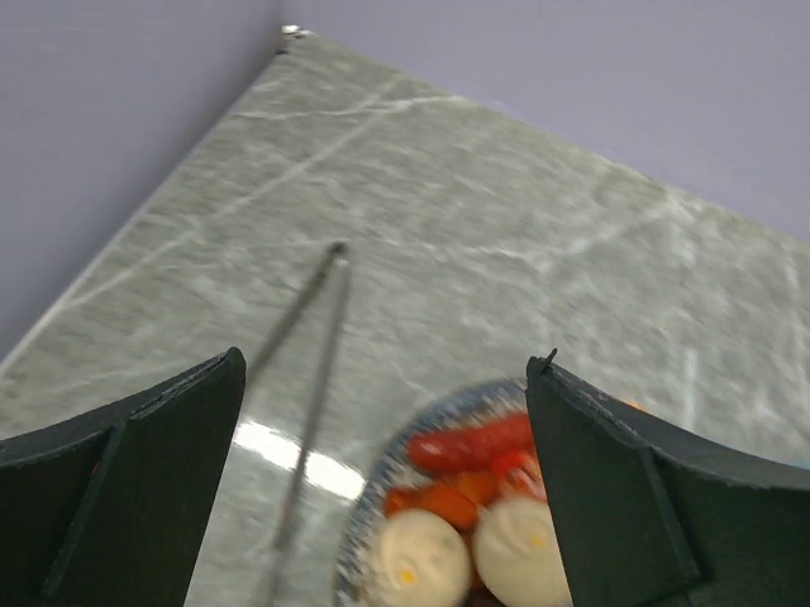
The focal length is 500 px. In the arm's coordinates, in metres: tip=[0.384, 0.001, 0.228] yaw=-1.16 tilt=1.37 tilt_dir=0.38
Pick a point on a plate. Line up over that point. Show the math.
Plate: at (473, 405)
Going straight down, the gripper lands at: (349, 476)
Error right in the picture ≈ 0.083 m
Error up in the picture ≈ 0.048 m
Picture right, in the arm's axes = (cos(yaw), sin(yaw)) = (cos(-1.16), sin(-1.16)) = (0.399, -0.917)
Picture up, in the arm's axes = (-sin(yaw), cos(yaw)) = (0.917, 0.399)
Move = error right * picture right + error up * picture up = 0.083 * (0.399, -0.917) + 0.048 * (0.917, 0.399) = (0.077, -0.057) m
New position = tip + move = (0.384, 0.001) + (0.077, -0.057) = (0.461, -0.056) m
Distance to move = sqrt(0.077^2 + (-0.057)^2) = 0.096 m
Already lined up (within 0.02 m)? 0.096 >= 0.02, so no
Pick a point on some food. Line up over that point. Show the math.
Food: at (420, 557)
Going straight down, the gripper lands at: (349, 476)
Error right in the picture ≈ 0.038 m
Error up in the picture ≈ -0.049 m
Picture right, in the arm's axes = (cos(yaw), sin(yaw)) = (cos(-1.16), sin(-1.16)) = (0.399, -0.917)
Picture up, in the arm's axes = (-sin(yaw), cos(yaw)) = (0.917, 0.399)
Move = error right * picture right + error up * picture up = 0.038 * (0.399, -0.917) + (-0.049) * (0.917, 0.399) = (-0.030, -0.054) m
New position = tip + move = (0.384, 0.001) + (-0.030, -0.054) = (0.354, -0.053) m
Distance to move = sqrt((-0.030)^2 + (-0.054)^2) = 0.062 m
Already lined up (within 0.02 m)? 0.062 >= 0.02, so no
